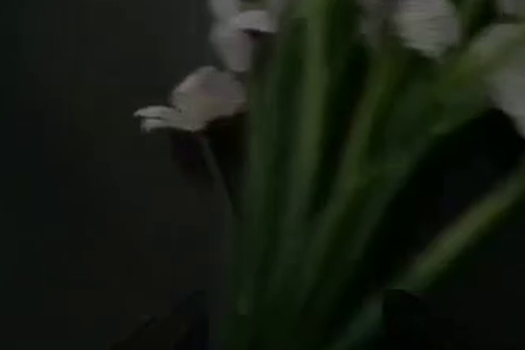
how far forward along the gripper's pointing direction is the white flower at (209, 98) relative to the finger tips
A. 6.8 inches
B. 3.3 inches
B
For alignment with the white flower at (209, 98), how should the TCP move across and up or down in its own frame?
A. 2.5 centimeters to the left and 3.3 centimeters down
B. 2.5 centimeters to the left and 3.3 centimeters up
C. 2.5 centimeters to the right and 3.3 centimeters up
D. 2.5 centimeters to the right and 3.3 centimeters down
B
